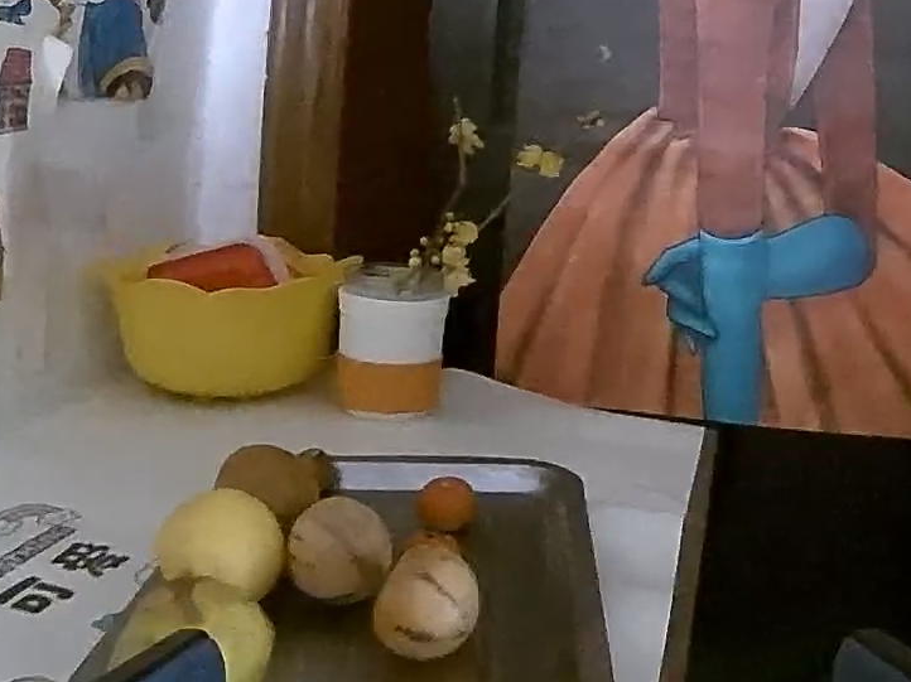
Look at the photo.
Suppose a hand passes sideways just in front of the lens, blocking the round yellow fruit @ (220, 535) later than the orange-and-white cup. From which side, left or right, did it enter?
right
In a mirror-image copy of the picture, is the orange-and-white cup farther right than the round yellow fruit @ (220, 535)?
no
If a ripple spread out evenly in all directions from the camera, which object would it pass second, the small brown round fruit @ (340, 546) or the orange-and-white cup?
the orange-and-white cup
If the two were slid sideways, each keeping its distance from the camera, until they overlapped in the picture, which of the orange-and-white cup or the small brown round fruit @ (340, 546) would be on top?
the small brown round fruit
